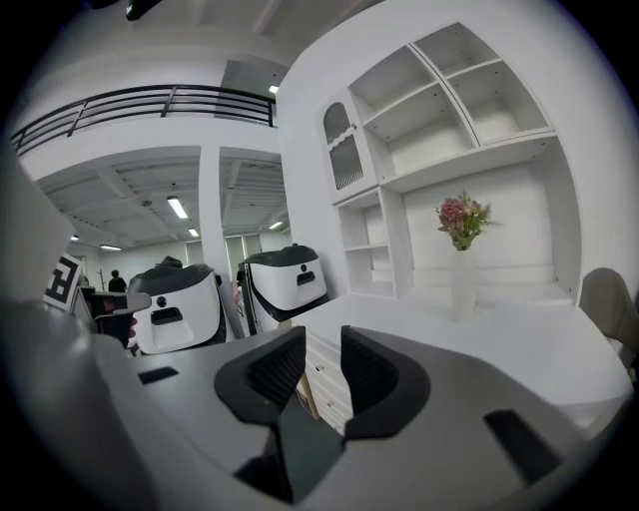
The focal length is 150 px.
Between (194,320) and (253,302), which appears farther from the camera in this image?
(253,302)

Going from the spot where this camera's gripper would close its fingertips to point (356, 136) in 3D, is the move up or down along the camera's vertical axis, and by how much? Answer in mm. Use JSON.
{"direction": "up", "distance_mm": 623}

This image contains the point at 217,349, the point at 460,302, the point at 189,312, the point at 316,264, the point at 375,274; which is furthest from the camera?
the point at 316,264

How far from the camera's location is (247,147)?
58.20 inches

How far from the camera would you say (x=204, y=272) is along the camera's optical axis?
0.726 metres

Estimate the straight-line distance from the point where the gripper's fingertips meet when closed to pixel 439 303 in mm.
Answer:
595

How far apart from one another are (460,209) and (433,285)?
50.6 centimetres

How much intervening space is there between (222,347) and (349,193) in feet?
2.470

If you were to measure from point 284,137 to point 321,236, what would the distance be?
58.16 inches

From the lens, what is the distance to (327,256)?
4.293 ft

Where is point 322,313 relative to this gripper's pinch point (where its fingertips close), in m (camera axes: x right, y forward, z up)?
(0.005, 0.514, -0.196)

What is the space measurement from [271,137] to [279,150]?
230 mm

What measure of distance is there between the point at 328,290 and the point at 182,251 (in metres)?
6.076

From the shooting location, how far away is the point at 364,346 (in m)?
0.077

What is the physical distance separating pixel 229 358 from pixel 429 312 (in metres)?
0.579

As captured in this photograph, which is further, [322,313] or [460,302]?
[322,313]

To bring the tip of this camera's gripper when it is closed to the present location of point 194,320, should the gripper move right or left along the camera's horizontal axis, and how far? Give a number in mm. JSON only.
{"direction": "left", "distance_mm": 639}

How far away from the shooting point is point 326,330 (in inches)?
18.91

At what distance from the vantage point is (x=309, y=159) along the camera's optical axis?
1296mm

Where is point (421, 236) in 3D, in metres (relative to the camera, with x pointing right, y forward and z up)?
(0.507, 0.695, 0.102)

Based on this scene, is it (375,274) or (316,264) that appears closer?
(375,274)

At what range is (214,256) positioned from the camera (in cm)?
125.9

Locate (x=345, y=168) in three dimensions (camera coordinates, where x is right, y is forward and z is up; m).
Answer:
(0.113, 0.693, 0.441)

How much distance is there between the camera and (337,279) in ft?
4.125

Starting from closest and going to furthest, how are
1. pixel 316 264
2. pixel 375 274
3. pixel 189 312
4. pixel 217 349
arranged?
1. pixel 217 349
2. pixel 189 312
3. pixel 375 274
4. pixel 316 264

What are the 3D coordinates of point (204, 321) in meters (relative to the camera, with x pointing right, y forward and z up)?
(-0.616, 0.625, -0.342)

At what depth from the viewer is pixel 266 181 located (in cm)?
274.2
